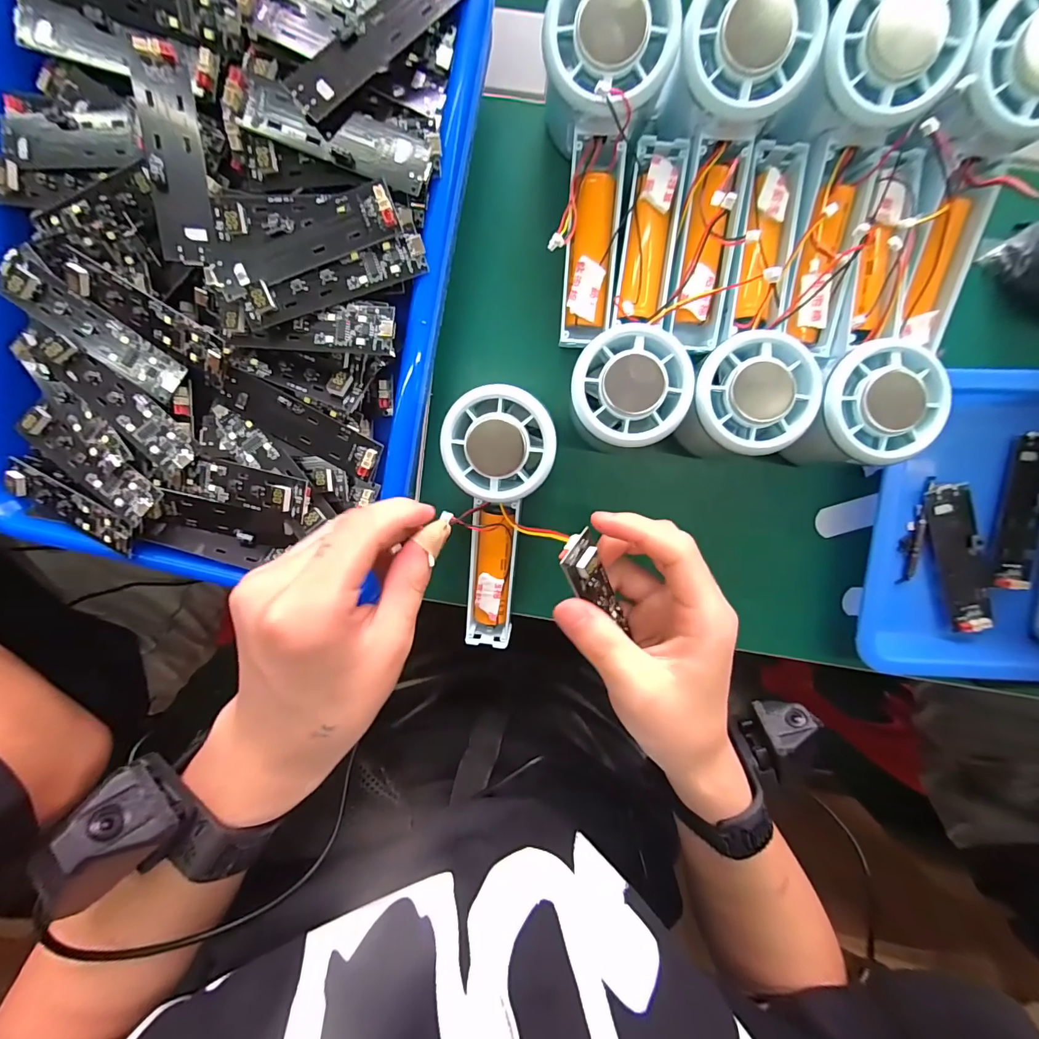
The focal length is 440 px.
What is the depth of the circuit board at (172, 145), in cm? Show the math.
Edge pixels: (157, 66), (195, 266)
Physical size: about 9.7 cm
Size in pixels = sqrt((195 - 157)^2 + (266 - 66)^2) = 204 px
Depth = focal length * physical size / size in pixels = 440 * 9.7 / 204 = 20.9 cm
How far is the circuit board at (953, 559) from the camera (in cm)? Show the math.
Edge pixels: (938, 483), (973, 634)
Physical size: about 9.3 cm
Size in pixels = sqrt((973 - 938)^2 + (634 - 483)^2) = 155 px
Depth = focal length * physical size / size in pixels = 440 * 9.3 / 155 = 26.4 cm
